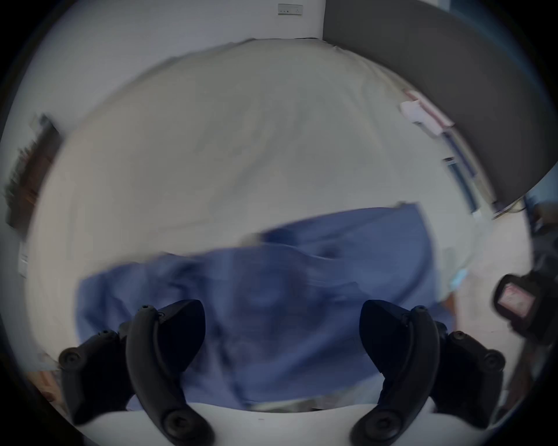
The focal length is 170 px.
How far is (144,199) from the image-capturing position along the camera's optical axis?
138mm

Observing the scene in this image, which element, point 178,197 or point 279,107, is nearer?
point 178,197

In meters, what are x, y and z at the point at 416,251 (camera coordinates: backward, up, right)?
(-0.171, -0.038, 0.186)

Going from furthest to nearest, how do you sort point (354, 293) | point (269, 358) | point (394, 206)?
point (394, 206) → point (354, 293) → point (269, 358)

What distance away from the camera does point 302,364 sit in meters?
0.12

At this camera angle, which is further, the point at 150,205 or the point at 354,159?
the point at 354,159

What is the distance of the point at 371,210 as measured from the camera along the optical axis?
17.8 centimetres

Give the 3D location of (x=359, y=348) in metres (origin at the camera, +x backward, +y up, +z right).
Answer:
(-0.124, -0.129, 0.082)

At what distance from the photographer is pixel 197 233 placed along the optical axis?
0.454 feet

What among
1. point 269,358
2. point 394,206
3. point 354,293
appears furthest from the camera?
point 394,206

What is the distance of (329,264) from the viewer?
0.15 meters

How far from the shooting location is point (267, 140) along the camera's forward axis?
0.19 metres

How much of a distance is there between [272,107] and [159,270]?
0.844ft

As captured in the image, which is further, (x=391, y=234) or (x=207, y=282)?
(x=391, y=234)

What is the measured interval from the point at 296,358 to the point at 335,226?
13.4 cm

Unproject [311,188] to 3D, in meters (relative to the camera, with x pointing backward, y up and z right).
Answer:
(-0.172, 0.037, 0.035)

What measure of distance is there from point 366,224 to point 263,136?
0.534 ft

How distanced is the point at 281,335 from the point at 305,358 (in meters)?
0.03

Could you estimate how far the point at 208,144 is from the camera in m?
0.17

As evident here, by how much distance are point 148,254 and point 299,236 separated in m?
0.15

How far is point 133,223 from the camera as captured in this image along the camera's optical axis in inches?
5.04

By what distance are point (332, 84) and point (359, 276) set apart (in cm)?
40.7

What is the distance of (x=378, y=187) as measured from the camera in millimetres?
192
